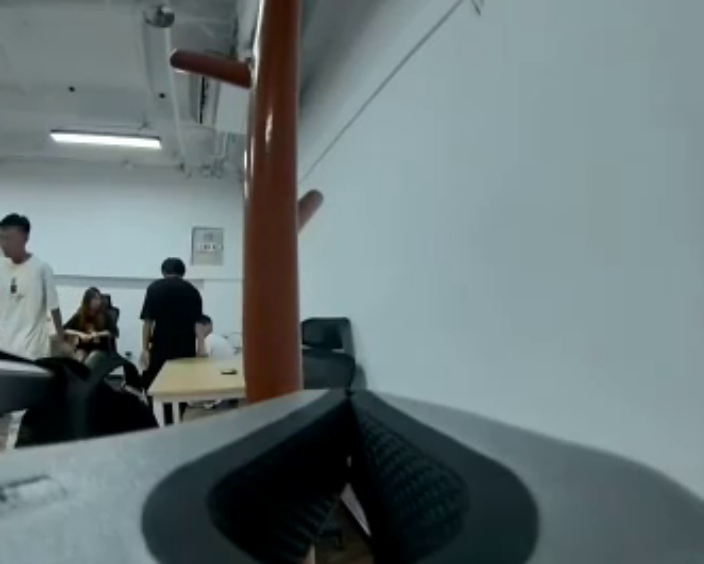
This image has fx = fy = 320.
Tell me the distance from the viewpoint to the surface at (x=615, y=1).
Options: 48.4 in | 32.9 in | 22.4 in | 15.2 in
15.2 in
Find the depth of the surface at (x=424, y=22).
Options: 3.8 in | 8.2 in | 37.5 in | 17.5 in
37.5 in
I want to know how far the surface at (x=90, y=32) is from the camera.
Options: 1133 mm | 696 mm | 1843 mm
1843 mm
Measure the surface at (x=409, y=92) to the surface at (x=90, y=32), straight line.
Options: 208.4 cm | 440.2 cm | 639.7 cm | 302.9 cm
302.9 cm
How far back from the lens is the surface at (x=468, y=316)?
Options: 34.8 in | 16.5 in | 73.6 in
34.8 in
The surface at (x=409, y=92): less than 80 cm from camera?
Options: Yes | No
No
